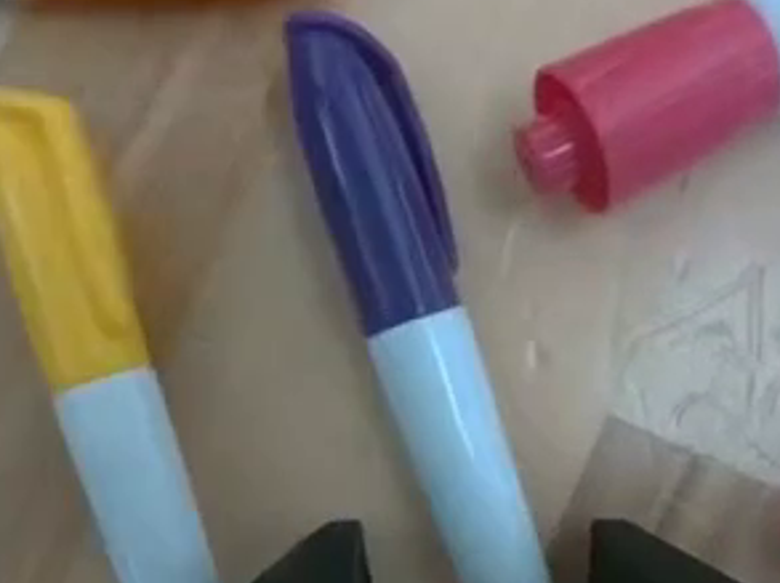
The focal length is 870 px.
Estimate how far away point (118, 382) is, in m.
0.094
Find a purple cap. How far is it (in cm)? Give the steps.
Location: (355, 115)
Edge pixels: (324, 14), (419, 319)
Span in pixels = sqrt((419 - 324)^2 + (319 - 14)^2) = 319 px
Actual span ≈ 3.5 cm
Distance = focal length * actual span / span in pixels = 870 * 3.5 / 319 = 9.5 cm
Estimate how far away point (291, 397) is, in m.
0.100
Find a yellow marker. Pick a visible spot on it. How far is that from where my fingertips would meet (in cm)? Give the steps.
Where the fingertips would meet: pixel (474, 546), depth ≈ 10.9 cm
Yellow marker: pixel (49, 206), depth ≈ 9.2 cm
Ahead = object depth - fingertip depth = 9.2 - 10.9 = -1.7 cm
Right of the fingertips ≈ -4.7 cm
Down from the fingertips ≈ -3.9 cm
Total distance = sqrt(ahead^2 + right^2 + down^2) = sqrt((-1.7)^2 + (-4.7)^2 + (-3.9)^2) = 6.3 cm
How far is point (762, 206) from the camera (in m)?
0.100
